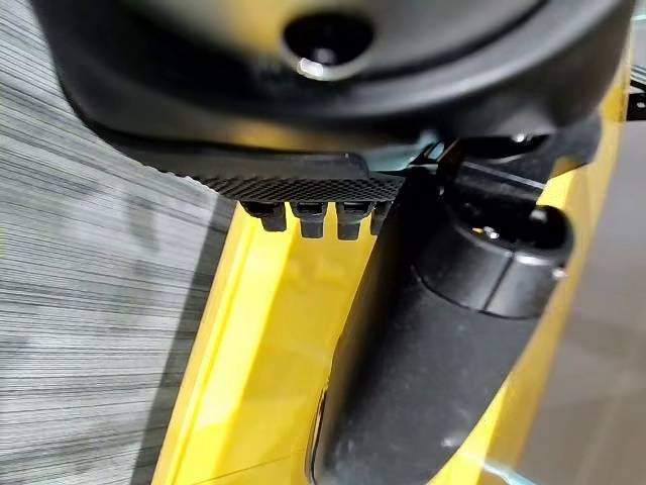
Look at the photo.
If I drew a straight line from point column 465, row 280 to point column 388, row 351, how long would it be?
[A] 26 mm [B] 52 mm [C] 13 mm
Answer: A
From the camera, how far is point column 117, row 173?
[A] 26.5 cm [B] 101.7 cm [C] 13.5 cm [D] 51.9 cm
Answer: D
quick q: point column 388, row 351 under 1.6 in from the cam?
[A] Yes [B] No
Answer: B
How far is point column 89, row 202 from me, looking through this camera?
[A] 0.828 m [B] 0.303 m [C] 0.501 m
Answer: C
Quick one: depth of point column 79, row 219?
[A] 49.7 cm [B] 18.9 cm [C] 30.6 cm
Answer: A
